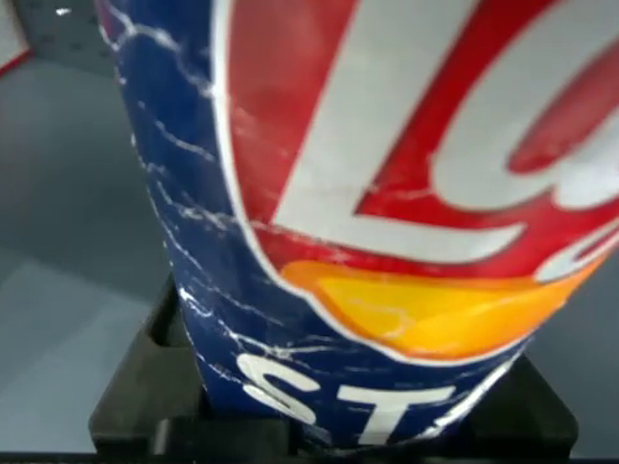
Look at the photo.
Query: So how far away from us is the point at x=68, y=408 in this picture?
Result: I'd estimate 165 mm.
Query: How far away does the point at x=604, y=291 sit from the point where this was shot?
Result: Maybe 237 mm.
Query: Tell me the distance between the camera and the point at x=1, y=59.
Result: 277 mm.
